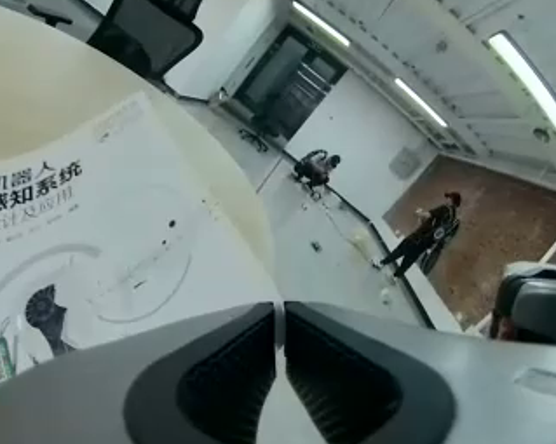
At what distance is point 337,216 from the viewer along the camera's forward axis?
4.60m

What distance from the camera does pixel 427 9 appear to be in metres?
1.97

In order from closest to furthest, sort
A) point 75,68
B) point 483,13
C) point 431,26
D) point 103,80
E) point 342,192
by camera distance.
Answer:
point 75,68 < point 103,80 < point 483,13 < point 431,26 < point 342,192

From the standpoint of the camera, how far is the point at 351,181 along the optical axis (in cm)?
524.6

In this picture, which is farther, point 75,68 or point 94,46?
point 94,46

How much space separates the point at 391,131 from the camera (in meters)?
4.83

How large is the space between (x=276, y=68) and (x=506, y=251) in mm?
4932

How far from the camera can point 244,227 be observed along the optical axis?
18.59 inches

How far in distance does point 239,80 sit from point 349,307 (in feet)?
15.00

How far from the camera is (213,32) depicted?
10.540ft

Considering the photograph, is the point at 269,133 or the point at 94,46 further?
the point at 269,133

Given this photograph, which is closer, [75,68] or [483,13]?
[75,68]

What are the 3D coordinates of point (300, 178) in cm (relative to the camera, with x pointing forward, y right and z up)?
(484.3, 42.8, 80.9)

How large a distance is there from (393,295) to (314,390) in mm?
3749

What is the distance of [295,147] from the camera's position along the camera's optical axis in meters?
5.12

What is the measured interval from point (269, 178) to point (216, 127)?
3.900 ft

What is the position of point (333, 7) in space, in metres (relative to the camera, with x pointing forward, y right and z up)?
(3.558, 1.005, 3.636)

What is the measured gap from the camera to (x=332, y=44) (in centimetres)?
433.9

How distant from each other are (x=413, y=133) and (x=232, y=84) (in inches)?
150.41

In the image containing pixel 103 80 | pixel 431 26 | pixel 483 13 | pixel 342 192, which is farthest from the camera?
pixel 342 192

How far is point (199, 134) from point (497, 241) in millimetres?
4084

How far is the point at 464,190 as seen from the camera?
4.27 metres

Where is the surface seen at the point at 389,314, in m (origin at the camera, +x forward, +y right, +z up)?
(2.825, 1.239, -1.057)
